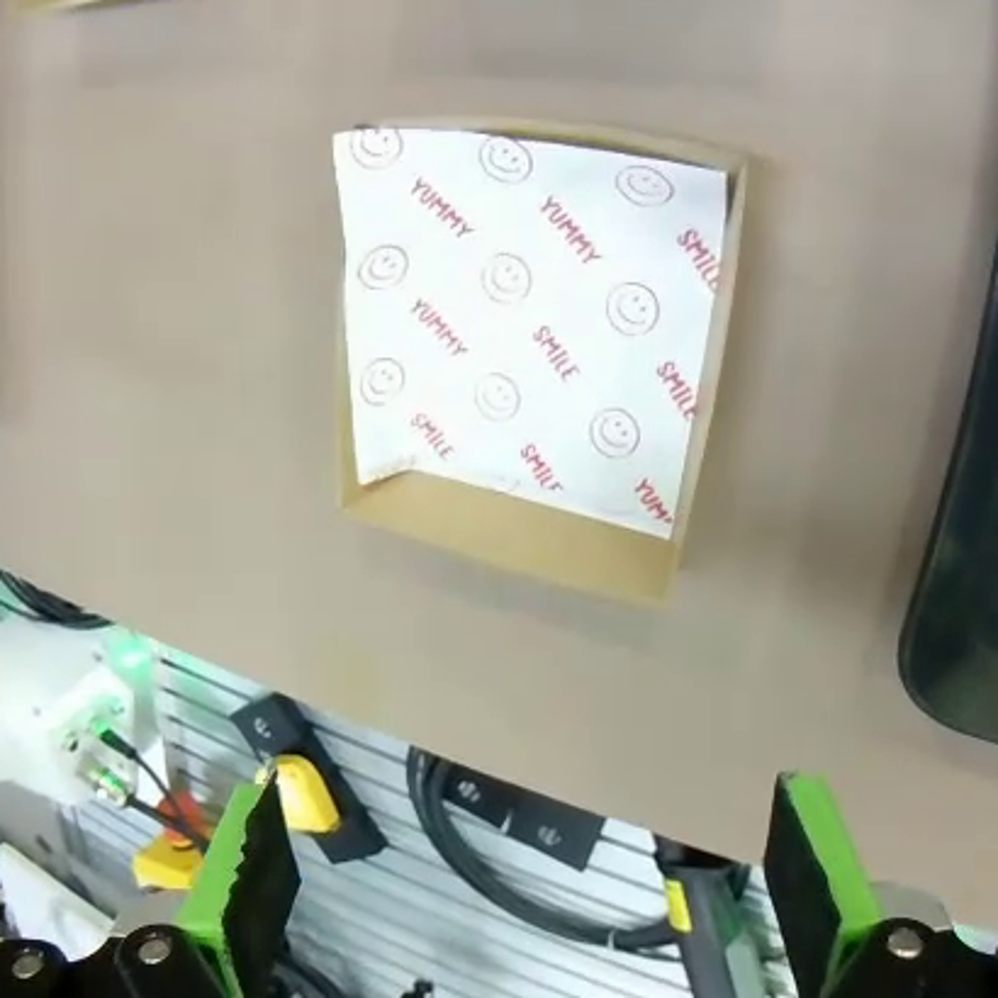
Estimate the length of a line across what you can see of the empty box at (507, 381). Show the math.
True span ≈ 14.6 cm
Edges: (480, 559), (546, 128)
Apparent span = √((546 - 480)² + (559 - 128)²) = 436 px
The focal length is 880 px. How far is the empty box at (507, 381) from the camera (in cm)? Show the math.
Distance = focal length · true span / apparent span = 880 · 14.6 / 436 = 29.5 cm
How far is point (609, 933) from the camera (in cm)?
58.9
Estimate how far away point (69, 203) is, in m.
0.36
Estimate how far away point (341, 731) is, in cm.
63.1
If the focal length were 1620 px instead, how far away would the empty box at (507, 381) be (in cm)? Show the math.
Distance = focal length · true span / apparent span = 1620 · 14.6 / 436 = 54.2 cm
